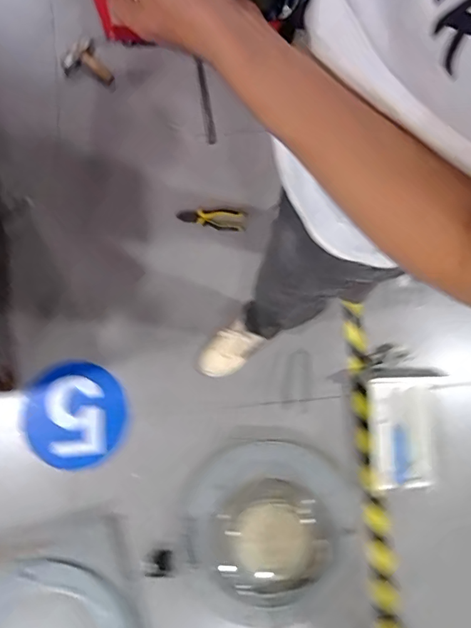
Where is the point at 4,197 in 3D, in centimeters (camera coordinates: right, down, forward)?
(-63.2, -31.7, 128.2)

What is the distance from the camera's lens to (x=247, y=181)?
1361mm

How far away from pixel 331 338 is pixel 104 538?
2.533 ft

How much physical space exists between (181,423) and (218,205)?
623 millimetres

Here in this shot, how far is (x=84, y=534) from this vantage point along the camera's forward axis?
113.8 cm

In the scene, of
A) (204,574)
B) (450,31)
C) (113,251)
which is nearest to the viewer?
(450,31)

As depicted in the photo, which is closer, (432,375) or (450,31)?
(450,31)

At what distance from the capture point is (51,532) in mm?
1122

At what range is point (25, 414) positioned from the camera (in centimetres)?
124.7

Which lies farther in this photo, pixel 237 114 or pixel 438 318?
pixel 237 114

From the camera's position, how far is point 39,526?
1.122 m

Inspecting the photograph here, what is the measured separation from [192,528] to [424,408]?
0.672m

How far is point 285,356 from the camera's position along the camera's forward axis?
1.298m

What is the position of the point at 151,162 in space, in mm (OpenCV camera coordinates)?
(-247, -447, 1387)

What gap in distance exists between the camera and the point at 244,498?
1181 millimetres

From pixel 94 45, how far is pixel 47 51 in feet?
0.737

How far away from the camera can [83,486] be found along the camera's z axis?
117.9 centimetres

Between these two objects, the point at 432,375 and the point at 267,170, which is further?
the point at 267,170

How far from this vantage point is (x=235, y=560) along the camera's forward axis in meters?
1.158

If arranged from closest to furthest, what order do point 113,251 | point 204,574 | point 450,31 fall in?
point 450,31 → point 204,574 → point 113,251

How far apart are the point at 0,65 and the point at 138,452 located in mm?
1231

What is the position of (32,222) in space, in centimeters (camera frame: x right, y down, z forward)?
(-56.8, -25.7, 131.6)

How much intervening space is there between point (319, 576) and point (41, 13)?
72.65 inches
